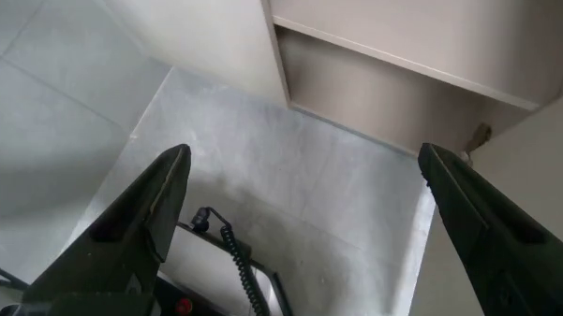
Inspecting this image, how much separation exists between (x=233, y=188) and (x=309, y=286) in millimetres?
322

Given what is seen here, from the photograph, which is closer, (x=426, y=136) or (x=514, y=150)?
(x=514, y=150)

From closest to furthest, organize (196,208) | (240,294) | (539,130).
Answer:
(539,130) < (240,294) < (196,208)

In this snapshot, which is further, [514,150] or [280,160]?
[280,160]

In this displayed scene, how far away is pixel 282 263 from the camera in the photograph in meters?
0.787

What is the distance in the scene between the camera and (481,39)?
43.2 cm

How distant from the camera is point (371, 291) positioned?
29.06 inches

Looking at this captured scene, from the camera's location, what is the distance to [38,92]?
2.169 ft

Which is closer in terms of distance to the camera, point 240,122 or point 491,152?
point 491,152

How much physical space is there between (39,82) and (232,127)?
1.463 ft

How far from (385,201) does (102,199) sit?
0.805 meters

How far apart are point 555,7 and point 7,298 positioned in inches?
32.88

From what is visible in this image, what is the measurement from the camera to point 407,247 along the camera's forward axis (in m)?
0.743

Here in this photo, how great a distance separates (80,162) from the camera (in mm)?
817

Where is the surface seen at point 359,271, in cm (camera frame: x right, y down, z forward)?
(19.1, 28.1, 75.1)

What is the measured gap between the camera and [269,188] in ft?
2.714

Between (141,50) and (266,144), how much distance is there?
417mm

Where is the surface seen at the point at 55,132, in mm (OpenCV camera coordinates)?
(-536, -61, 728)

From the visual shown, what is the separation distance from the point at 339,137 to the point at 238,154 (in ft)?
0.929

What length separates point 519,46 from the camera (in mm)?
420

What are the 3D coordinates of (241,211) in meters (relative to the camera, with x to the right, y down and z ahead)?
(-0.109, 0.146, 0.830)

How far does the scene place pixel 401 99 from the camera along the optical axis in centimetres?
73.2

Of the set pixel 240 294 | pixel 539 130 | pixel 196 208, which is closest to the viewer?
pixel 539 130
